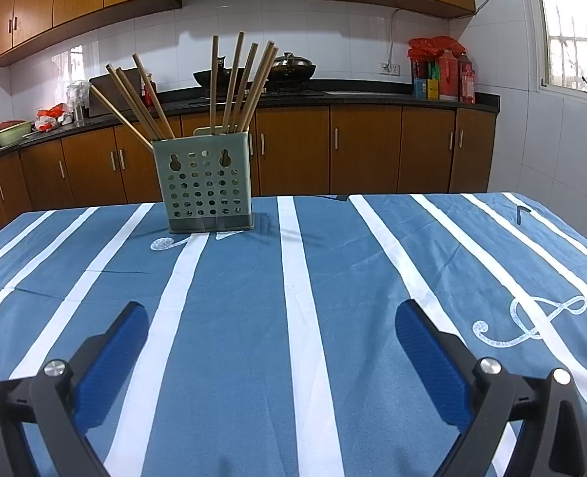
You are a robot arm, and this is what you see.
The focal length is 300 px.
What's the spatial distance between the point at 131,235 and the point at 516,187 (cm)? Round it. The distance is about 201 centimetres.
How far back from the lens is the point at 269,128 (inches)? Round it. About 56 inches.
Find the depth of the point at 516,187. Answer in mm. 1491 millimetres.
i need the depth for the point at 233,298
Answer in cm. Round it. The point at 233,298 sits about 30 centimetres away.
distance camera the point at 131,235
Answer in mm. That's 419 millimetres.
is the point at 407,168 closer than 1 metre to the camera No.
